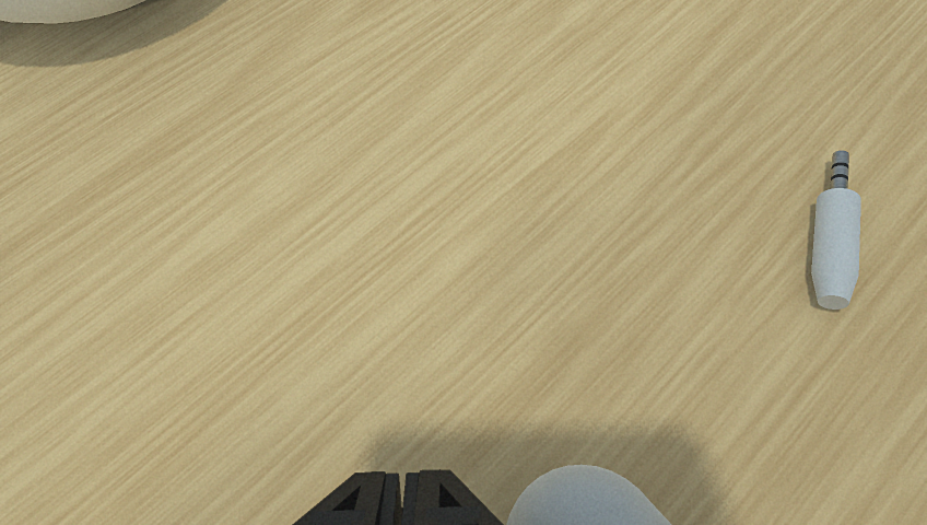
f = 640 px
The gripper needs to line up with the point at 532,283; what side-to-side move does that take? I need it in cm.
Right by 2.6 centimetres
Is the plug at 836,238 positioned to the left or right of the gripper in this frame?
Right
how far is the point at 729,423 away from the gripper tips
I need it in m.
0.068 metres
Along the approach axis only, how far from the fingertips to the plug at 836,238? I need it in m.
0.049 metres
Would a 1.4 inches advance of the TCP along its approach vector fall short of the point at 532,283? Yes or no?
Yes
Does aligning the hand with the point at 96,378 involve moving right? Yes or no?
No
